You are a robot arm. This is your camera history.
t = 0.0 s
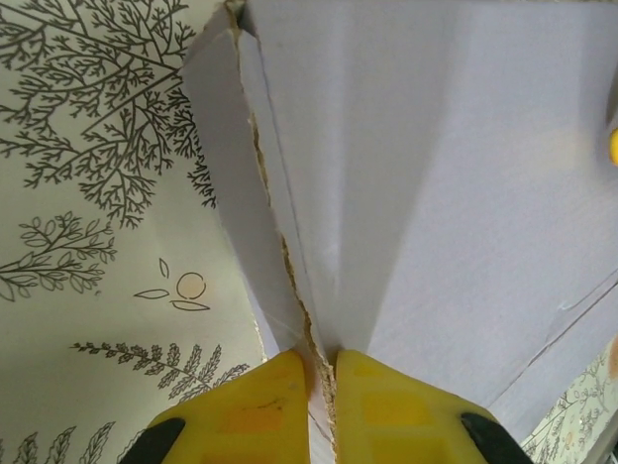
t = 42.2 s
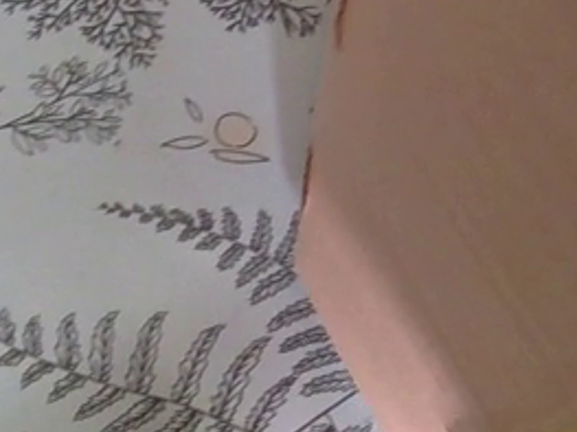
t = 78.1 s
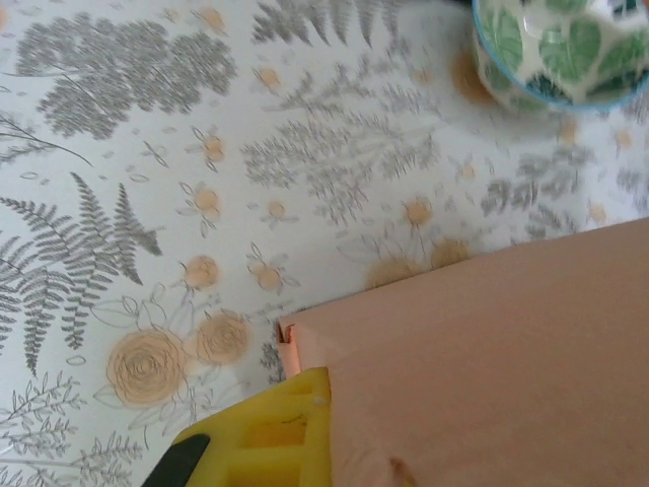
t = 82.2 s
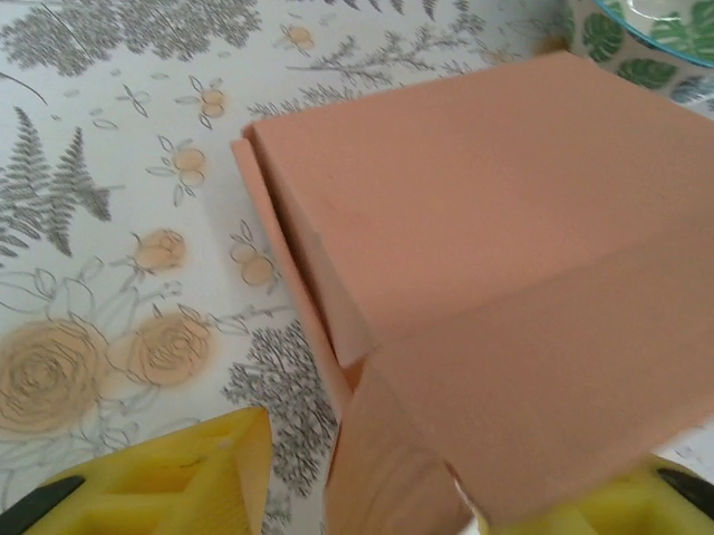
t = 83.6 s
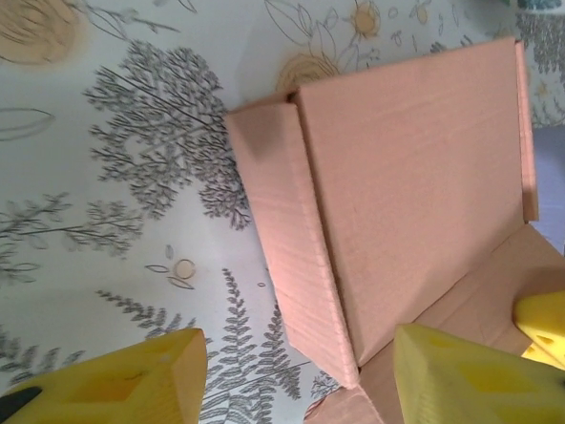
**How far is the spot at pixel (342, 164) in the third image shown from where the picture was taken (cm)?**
25.7cm

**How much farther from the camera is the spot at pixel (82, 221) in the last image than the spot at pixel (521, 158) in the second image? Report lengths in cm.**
4.5cm

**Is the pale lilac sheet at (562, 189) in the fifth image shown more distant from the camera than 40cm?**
No

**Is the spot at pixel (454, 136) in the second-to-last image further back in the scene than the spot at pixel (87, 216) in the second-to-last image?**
No

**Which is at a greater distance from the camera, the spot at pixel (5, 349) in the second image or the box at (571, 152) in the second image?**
The spot at pixel (5, 349) in the second image

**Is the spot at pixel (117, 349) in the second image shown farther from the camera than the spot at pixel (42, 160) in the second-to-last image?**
No

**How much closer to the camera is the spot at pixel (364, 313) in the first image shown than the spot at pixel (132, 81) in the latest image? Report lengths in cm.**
2.1cm

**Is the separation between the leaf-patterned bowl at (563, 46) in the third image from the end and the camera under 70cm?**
Yes

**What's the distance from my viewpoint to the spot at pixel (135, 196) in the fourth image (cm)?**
17.8cm

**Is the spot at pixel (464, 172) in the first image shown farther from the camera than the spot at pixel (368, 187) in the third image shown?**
No

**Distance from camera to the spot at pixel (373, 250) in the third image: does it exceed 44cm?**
No

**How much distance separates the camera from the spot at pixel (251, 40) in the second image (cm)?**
16.4cm

